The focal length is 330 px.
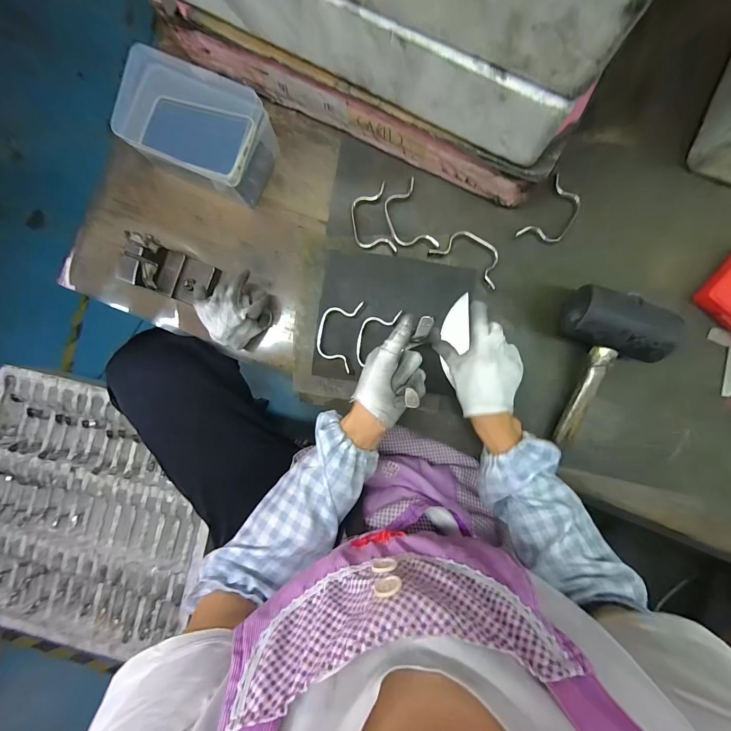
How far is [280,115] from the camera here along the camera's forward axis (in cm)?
49.2

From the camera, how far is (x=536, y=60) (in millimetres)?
269

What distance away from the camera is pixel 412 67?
1.079ft

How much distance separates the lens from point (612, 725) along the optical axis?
0.17 metres

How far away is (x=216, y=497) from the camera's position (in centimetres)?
44.1

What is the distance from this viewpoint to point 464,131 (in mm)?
365

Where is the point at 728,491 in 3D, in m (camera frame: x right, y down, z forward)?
(0.498, 0.173, 0.458)

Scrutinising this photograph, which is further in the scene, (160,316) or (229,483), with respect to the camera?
(160,316)

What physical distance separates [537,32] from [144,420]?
54.7cm

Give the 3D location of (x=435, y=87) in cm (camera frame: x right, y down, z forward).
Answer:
(7.1, -28.0, 33.6)

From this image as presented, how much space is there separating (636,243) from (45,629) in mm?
1347

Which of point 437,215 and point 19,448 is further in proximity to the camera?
point 19,448

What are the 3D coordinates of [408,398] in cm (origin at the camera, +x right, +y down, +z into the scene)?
(4.4, 3.4, 34.5)

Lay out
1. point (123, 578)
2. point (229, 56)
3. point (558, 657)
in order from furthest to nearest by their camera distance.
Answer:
point (123, 578) > point (229, 56) > point (558, 657)

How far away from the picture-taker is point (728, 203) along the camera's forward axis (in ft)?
1.50

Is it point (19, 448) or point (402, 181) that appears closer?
point (402, 181)

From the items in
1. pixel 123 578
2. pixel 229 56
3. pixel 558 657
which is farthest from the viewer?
pixel 123 578

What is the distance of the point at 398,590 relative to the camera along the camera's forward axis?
0.726 ft

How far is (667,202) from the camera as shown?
17.82 inches

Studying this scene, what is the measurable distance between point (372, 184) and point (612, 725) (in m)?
0.55

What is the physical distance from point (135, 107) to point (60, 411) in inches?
26.21

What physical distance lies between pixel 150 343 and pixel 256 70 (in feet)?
1.28

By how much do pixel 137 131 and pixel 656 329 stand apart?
2.317ft
